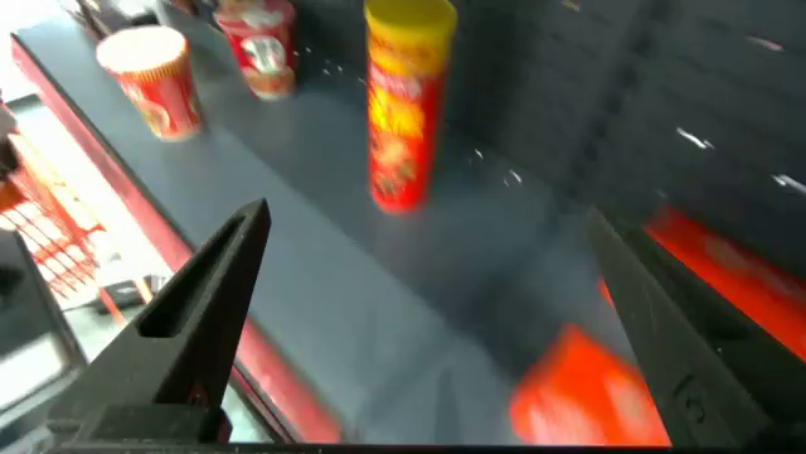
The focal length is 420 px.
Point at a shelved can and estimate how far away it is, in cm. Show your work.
Position in the image: (144, 54)
Endpoints: (131, 100), (188, 56)
Size in pixels = √((188 − 131)² + (100 − 56)²) = 72 px
Physical size ≈ 8.3 cm
Distance from the camera = focal length × physical size ÷ size in pixels = 420 × 8.3 ÷ 72 = 48.4 cm
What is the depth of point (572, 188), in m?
0.415
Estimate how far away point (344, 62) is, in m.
0.571
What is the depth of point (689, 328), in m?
0.077
